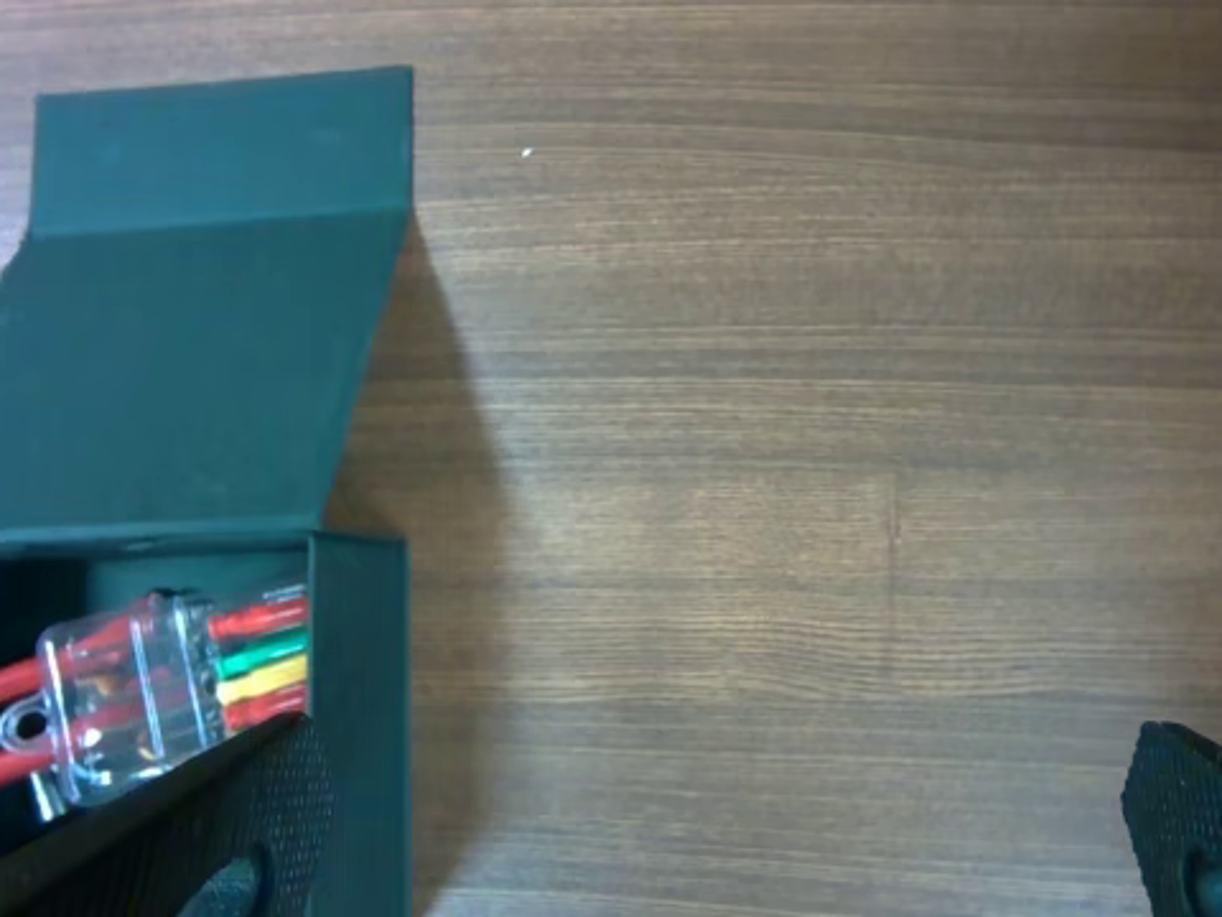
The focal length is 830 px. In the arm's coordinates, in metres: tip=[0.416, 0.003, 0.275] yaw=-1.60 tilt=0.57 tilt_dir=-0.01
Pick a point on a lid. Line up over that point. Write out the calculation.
Lid: at (141, 390)
Spot straight below the gripper: (738, 623)
Gap right in the picture ≈ -0.260 m
Gap up in the picture ≈ 0.098 m
Picture right, in the arm's axes = (cos(yaw), sin(yaw)) = (cos(-1.60), sin(-1.60)) = (-0.029, -1.000)
Picture up, in the arm's axes = (-sin(yaw), cos(yaw)) = (1.000, -0.029)
Move = gap right * picture right + gap up * picture up = -0.260 * (-0.029, -1.000) + 0.098 * (1.000, -0.029) = (0.106, 0.257) m
Goal = tip + move = (0.416, 0.003) + (0.106, 0.257) = (0.522, 0.260) m
Length of the move = sqrt(0.106^2 + 0.257^2) = 0.278 m
Lined up already (within 0.02 m)? 0.278 >= 0.02, so no
